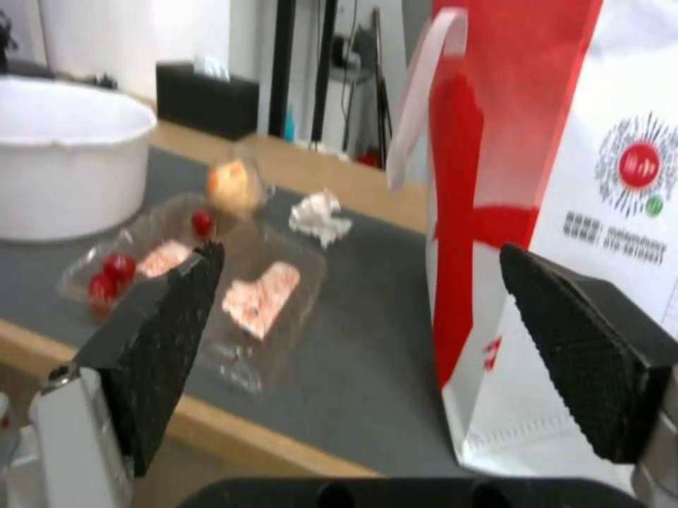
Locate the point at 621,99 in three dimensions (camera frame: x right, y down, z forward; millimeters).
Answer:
(151, -61, 182)

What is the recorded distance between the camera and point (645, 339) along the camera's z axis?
0.249ft

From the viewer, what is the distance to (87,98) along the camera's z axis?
0.50 meters

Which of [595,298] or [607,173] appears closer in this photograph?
[595,298]

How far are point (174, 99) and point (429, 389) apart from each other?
30.13 inches

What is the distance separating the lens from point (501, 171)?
225mm

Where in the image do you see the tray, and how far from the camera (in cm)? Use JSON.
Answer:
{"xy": [234, 283], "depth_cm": 38.7}

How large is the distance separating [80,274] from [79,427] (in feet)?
1.23

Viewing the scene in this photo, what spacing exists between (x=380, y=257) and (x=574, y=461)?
30.9 centimetres

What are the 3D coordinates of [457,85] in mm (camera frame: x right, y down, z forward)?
(87, -92, 252)

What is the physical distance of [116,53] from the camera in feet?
3.02

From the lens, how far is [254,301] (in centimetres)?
36.9

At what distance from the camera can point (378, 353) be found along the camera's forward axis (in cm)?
36.0

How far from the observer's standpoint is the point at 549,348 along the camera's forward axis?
0.10 m

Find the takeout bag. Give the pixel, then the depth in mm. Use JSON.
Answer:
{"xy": [564, 176], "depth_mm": 201}

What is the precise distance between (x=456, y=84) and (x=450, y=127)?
24mm

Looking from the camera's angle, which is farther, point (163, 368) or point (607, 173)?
point (607, 173)

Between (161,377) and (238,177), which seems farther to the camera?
(238,177)

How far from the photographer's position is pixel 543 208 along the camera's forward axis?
0.21 metres
